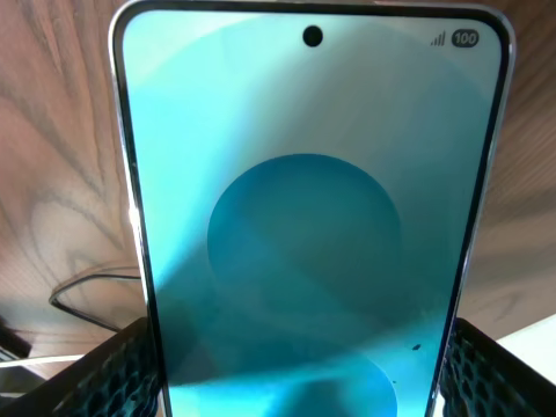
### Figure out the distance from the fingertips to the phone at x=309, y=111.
Roughly 58 millimetres

